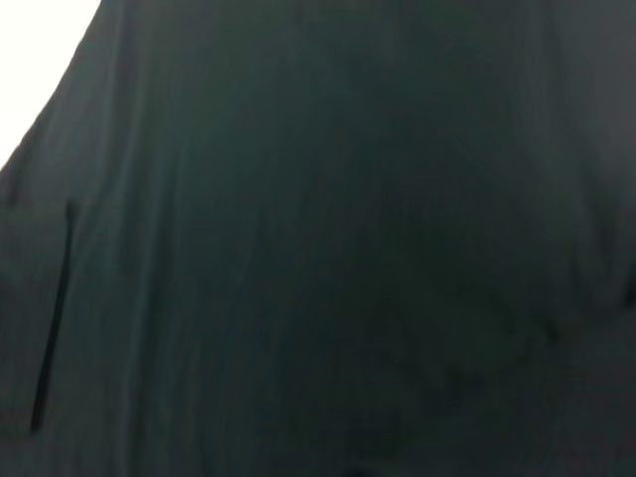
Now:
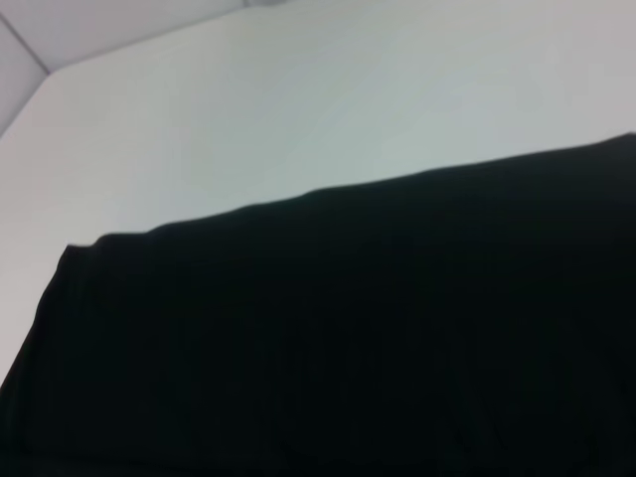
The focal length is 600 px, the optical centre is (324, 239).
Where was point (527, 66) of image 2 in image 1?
out of view
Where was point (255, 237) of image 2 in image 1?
out of view
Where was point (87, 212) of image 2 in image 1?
out of view
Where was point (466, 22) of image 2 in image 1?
out of view
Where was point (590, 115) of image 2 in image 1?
out of view
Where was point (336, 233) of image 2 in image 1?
out of view
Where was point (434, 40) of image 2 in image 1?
out of view
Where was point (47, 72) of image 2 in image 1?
out of view
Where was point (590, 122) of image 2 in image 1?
out of view
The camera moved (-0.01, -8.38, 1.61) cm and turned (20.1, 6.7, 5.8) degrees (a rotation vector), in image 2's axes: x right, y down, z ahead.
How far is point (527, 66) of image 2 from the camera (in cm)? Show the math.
Match in image 1: out of view, so can't triangulate
Estimated depth: about 51.9 cm
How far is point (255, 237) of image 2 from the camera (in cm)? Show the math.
Match in image 1: out of view, so can't triangulate
Estimated depth: about 50.8 cm
